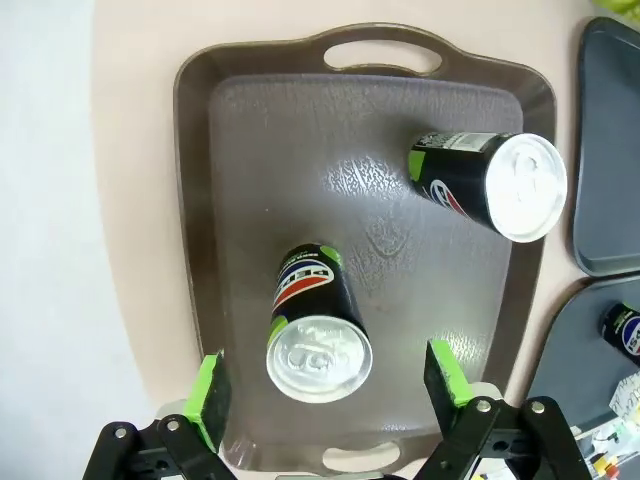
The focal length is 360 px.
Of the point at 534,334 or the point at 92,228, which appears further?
the point at 534,334

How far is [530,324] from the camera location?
0.330m

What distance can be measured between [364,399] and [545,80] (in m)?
0.327

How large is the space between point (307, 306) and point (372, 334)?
0.152 meters

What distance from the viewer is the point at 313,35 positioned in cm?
20.4

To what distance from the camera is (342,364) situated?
6.84 inches

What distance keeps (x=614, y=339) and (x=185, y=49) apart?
50.7cm

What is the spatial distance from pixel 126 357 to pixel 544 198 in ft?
1.172

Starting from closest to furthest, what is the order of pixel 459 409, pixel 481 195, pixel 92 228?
pixel 459 409 < pixel 481 195 < pixel 92 228

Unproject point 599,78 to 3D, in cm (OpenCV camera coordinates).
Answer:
(25.9, -17.1, 24.1)

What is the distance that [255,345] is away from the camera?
304mm

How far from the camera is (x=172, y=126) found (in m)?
0.237

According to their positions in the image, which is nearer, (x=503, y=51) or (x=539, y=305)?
(x=503, y=51)

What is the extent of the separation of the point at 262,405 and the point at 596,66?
18.25 inches

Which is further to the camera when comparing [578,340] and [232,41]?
[578,340]

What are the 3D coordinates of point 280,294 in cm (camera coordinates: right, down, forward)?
(-2.6, 2.0, 20.1)

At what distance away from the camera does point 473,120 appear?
25.1cm

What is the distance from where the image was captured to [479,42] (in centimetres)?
23.1

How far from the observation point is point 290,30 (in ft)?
0.724

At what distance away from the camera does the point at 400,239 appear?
0.279 metres

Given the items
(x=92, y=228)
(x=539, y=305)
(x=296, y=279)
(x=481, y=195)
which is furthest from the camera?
(x=539, y=305)

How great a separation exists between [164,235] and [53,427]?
1.127 ft

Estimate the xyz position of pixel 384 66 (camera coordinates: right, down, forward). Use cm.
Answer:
(4.1, -13.6, 23.0)
